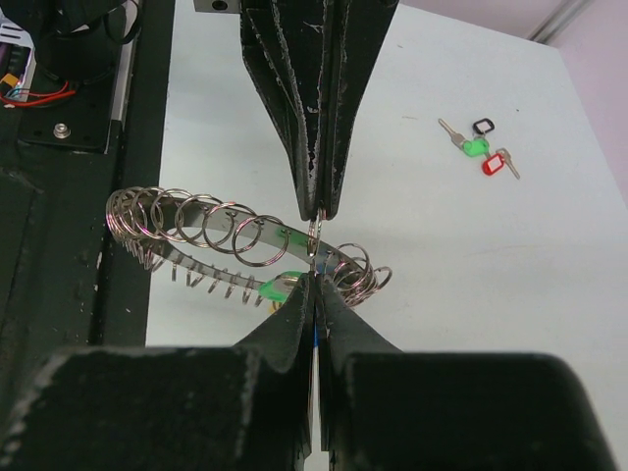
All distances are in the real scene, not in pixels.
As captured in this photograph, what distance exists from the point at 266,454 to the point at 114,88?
1.464ft

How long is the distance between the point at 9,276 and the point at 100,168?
12.0cm

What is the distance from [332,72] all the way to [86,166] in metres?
0.326

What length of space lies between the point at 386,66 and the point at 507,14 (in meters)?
0.341

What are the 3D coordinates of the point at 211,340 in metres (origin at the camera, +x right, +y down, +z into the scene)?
(-0.095, 0.090, 0.339)

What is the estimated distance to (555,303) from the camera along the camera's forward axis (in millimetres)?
482

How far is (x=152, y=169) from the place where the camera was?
0.387 metres

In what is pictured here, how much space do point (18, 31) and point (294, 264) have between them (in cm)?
36.4

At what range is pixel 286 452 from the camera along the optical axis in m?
0.062

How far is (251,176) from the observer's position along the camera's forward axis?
41.5cm

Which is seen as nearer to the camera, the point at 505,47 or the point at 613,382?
the point at 613,382

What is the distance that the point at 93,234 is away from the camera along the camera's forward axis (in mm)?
339

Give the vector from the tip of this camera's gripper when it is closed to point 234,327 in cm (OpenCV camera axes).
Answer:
(-7.5, 6.4, 19.9)

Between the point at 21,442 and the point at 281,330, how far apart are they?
0.201 feet

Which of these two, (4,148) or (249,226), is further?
(4,148)

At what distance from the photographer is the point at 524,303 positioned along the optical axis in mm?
466

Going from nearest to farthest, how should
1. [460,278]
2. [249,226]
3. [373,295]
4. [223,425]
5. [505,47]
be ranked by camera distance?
1. [223,425]
2. [249,226]
3. [373,295]
4. [460,278]
5. [505,47]

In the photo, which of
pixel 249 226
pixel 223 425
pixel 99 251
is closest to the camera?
pixel 223 425

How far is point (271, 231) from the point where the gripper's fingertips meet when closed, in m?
0.030

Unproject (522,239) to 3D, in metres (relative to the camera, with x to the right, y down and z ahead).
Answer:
(0.271, 0.003, 0.507)

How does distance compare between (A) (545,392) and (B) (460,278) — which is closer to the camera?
(A) (545,392)

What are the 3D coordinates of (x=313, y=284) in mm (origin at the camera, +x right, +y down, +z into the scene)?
(-2, 15, 129)

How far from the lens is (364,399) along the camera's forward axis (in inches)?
1.26

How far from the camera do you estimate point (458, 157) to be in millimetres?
529

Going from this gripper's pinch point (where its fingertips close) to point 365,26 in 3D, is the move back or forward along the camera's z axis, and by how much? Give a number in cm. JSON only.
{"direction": "back", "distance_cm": 3.5}

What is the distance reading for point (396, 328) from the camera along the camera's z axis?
0.399 metres

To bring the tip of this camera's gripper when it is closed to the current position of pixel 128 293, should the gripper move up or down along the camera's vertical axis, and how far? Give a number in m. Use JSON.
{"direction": "down", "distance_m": 0.033}
